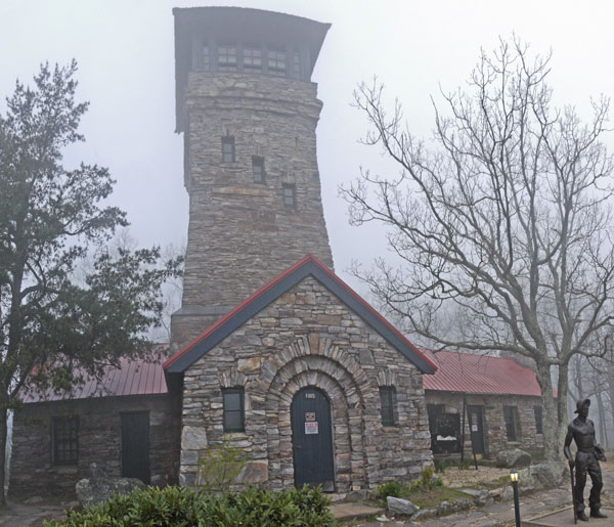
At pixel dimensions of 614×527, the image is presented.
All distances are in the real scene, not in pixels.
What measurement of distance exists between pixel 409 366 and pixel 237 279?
29.1 feet

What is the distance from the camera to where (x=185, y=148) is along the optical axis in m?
28.3

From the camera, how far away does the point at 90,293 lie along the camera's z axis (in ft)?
52.9

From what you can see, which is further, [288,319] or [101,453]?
[101,453]

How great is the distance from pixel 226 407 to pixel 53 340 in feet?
18.7

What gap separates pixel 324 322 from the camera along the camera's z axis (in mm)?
13945

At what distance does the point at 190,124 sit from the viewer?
77.8ft

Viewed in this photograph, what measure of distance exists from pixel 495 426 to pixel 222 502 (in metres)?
18.3

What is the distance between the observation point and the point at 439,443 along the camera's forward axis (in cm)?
2089

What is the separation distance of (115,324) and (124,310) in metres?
0.49

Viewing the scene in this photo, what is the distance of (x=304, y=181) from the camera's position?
23969mm

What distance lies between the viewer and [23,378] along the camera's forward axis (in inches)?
631

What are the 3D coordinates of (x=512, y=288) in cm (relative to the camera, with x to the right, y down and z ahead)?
(634, 76, 1850)

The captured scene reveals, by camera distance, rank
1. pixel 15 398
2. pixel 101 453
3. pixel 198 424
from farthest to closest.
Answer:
pixel 101 453 → pixel 15 398 → pixel 198 424

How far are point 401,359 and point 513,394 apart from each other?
11.3 meters

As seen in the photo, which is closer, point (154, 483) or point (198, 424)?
point (198, 424)

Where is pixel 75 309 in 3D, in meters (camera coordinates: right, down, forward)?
(-6.14, 1.22, 15.87)

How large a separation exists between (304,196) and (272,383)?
11777 mm

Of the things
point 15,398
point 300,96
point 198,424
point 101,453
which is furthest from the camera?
point 300,96

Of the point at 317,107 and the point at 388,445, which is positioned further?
the point at 317,107

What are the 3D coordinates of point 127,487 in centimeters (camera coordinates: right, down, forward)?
(-436, 544, 1452)

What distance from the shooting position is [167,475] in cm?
1825

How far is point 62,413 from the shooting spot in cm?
1691
